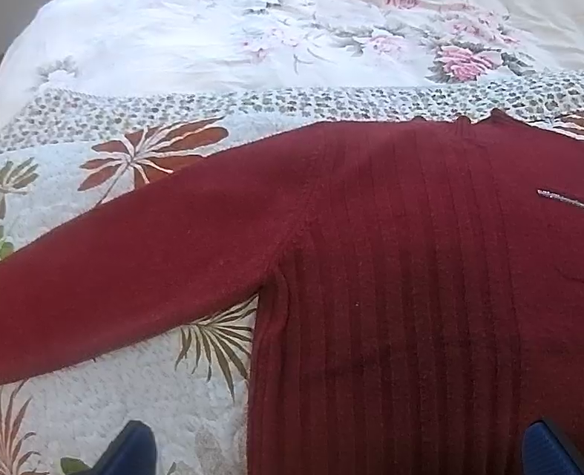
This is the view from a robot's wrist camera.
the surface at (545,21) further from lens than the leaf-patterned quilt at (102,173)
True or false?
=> True.
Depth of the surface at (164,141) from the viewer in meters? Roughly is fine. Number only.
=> 0.48
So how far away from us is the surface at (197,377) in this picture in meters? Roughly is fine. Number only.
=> 0.37
